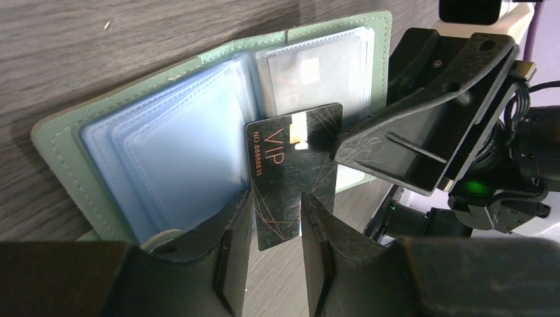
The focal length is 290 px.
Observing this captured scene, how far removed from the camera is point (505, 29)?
175 mm

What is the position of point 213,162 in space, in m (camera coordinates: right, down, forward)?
(-0.029, 0.002, 0.124)

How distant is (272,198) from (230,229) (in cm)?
6.4

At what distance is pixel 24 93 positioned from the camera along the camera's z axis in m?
0.071

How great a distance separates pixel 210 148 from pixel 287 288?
0.184 m

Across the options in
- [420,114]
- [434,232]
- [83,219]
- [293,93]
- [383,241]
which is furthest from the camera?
[383,241]

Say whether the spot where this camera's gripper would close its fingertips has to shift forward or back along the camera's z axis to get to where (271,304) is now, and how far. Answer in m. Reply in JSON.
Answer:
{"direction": "forward", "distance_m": 0.086}

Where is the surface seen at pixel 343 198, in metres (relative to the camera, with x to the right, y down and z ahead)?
(0.070, 0.043, 0.311)

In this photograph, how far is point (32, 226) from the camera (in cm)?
8.1

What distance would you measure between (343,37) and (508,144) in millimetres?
182

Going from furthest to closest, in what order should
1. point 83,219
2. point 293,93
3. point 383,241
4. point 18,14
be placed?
point 383,241, point 293,93, point 83,219, point 18,14

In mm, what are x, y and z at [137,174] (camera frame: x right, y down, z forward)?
(-50, 5, 99)

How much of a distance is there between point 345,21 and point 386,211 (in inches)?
16.91

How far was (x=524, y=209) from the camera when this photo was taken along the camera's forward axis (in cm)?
25.2

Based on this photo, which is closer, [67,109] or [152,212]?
[67,109]

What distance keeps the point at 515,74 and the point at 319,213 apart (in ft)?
0.498

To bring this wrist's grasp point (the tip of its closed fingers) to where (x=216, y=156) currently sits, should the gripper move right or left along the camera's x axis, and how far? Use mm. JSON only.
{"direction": "left", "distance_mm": 25}

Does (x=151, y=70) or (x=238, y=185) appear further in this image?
(x=238, y=185)

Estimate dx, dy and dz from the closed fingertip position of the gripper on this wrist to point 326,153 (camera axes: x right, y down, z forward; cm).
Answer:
(2.9, -2.1, 0.7)

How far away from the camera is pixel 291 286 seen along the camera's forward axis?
10.30 inches

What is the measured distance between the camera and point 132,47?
88mm

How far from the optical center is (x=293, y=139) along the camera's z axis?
0.142 metres

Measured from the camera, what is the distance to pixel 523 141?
0.683 feet

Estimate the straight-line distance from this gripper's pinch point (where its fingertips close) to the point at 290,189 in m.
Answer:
0.010

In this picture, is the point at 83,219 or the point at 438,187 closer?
the point at 83,219

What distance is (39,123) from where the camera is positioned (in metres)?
0.075

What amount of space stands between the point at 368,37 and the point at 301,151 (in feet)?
0.212
